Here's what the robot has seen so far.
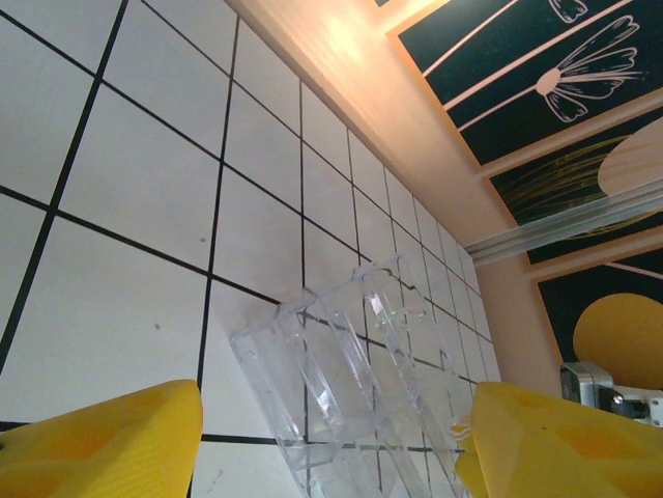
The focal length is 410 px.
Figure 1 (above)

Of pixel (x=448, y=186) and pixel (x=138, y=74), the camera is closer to pixel (x=138, y=74).
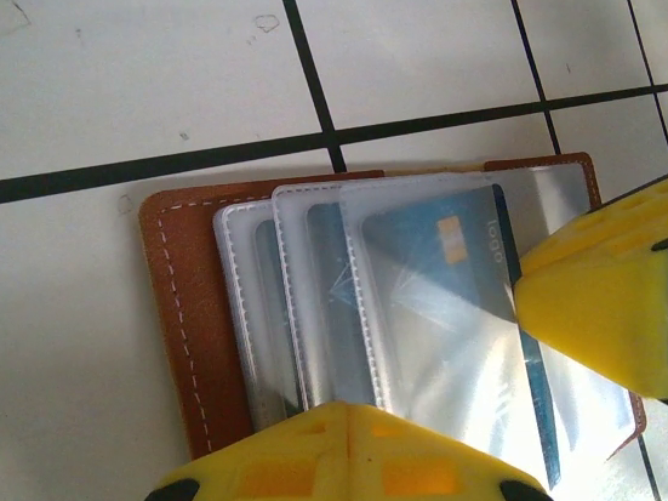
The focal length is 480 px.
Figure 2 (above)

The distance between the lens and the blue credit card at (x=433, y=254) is 4.4 in.
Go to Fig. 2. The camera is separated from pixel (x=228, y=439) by 3.5 in.
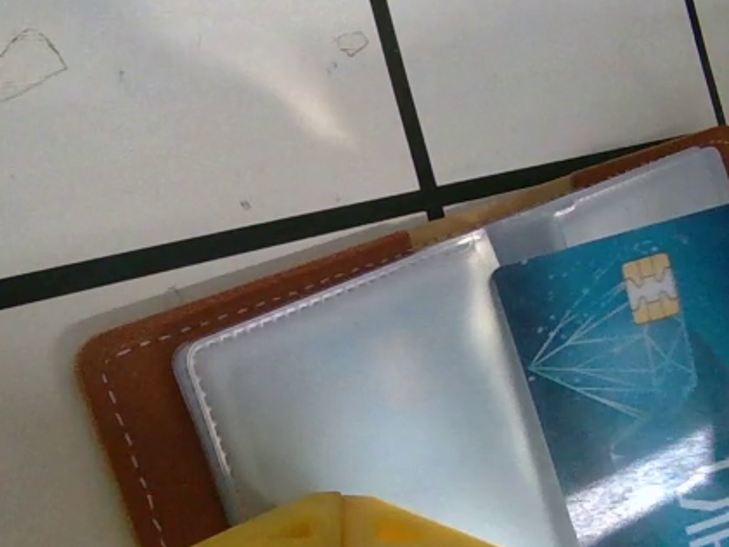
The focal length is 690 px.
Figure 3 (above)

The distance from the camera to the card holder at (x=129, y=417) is 3.5 in.
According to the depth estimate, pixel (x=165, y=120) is 4.0 in from the camera.
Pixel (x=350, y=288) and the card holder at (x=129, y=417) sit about 1.5 in from each other.
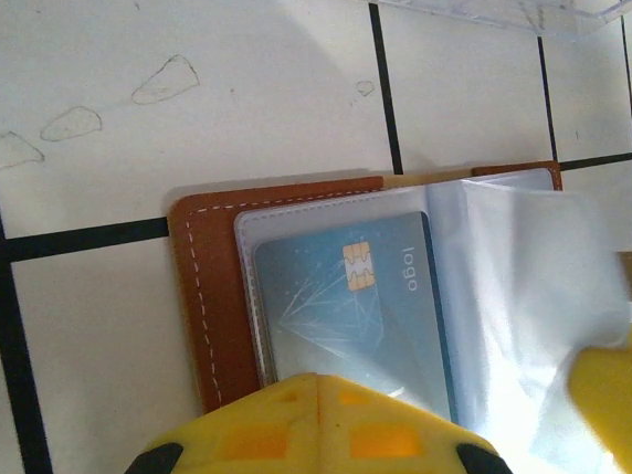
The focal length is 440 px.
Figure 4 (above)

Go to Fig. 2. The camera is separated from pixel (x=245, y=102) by 4.2 in.
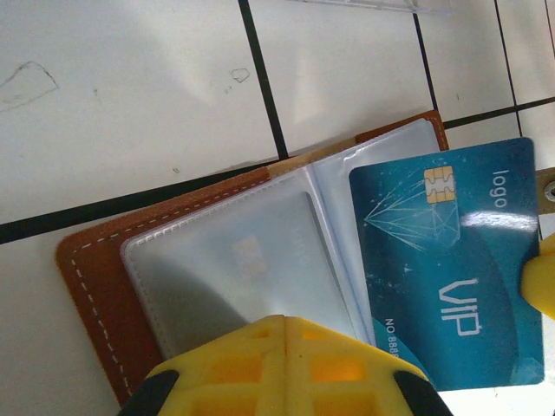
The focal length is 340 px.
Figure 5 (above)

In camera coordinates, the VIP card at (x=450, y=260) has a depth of 4.3 in.
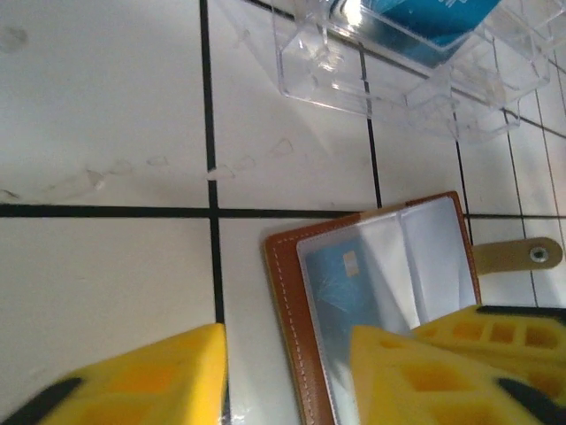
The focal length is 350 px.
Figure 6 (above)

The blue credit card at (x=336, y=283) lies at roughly 6.1 in from the camera.
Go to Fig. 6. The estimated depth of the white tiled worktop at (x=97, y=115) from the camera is 4.5 in.
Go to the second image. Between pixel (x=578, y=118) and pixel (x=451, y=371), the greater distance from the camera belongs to pixel (x=578, y=118).
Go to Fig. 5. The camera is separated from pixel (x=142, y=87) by 3.5 in.
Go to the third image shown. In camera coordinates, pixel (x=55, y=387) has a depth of 3.5 in.
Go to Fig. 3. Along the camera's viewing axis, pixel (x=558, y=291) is 4.6 in out.
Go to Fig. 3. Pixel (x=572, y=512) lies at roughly 4.6 in from the camera.
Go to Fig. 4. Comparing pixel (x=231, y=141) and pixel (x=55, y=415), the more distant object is pixel (x=231, y=141).
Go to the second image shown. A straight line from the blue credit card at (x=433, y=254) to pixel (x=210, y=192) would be 2.1 in long.
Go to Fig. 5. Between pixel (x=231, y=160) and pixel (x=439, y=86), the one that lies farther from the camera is pixel (x=439, y=86).
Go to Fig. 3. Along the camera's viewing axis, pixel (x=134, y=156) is 3.8 in out.
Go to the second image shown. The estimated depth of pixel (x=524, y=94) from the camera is 6.7 in.
